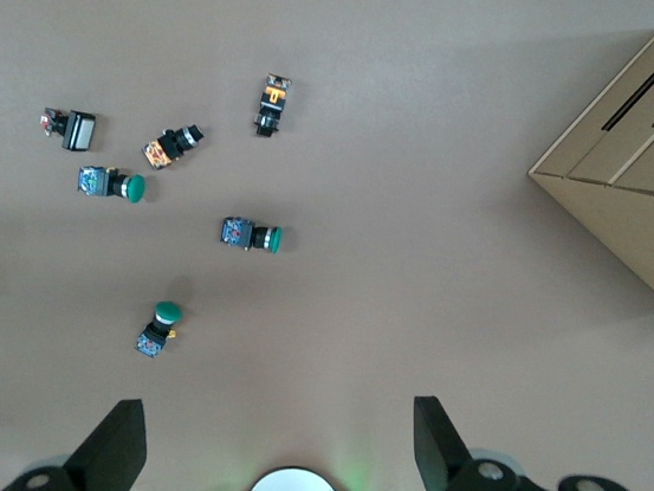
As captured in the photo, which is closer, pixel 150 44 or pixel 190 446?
pixel 150 44

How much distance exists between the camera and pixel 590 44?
1.969ft

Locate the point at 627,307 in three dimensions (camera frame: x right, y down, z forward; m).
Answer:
(0.446, 0.092, 0.693)

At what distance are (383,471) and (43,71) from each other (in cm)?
77.4

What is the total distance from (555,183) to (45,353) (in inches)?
30.00

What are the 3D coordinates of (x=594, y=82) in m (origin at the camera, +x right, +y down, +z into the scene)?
(0.354, -0.217, 0.612)

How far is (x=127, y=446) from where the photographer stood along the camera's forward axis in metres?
0.133

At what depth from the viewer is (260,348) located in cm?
68.7

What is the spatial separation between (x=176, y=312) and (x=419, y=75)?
0.465 m

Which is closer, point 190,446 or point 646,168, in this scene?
point 646,168

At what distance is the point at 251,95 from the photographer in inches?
23.58

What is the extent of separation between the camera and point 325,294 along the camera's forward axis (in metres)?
0.670

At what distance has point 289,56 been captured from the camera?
58.9cm

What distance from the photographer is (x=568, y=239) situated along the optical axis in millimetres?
664

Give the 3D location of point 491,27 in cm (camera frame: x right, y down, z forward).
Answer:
(21.2, -28.1, 59.1)

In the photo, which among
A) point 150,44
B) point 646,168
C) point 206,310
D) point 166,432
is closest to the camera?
point 646,168

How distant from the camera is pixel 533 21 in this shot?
0.591 meters

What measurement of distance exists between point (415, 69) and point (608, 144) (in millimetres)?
245

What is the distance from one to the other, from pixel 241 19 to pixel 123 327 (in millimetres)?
465

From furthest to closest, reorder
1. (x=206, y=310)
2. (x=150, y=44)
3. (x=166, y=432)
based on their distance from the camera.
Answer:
(x=166, y=432) > (x=206, y=310) > (x=150, y=44)

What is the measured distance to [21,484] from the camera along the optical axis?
10.0cm

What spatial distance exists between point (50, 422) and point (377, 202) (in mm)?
614

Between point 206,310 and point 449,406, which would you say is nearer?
point 206,310
